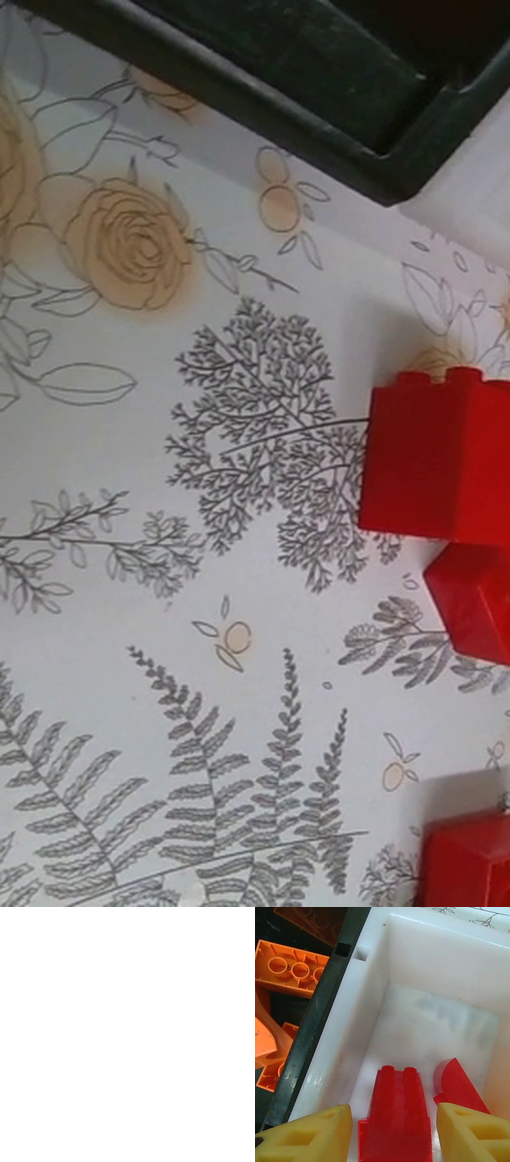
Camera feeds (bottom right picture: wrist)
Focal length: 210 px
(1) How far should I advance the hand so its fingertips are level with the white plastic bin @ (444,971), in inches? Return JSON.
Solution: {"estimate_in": 3}
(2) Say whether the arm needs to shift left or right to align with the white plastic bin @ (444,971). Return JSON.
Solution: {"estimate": "right"}
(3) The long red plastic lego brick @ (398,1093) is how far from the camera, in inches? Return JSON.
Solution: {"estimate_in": 4}
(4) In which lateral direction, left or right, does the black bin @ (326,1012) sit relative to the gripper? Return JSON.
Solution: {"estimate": "left"}
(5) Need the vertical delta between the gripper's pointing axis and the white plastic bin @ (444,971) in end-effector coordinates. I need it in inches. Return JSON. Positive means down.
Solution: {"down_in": -2}
